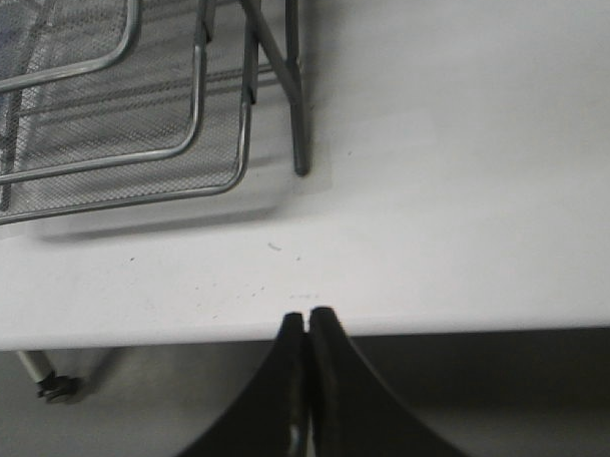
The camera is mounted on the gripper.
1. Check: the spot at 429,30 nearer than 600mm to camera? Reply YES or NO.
YES.
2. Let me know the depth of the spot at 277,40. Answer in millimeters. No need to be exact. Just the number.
396
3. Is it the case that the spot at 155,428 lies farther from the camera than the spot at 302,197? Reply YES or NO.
YES.
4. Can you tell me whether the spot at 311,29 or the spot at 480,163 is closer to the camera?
spot at 480,163
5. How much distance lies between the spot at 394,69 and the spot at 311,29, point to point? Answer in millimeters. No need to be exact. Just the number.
86
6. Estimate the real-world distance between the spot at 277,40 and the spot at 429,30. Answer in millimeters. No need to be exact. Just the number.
118
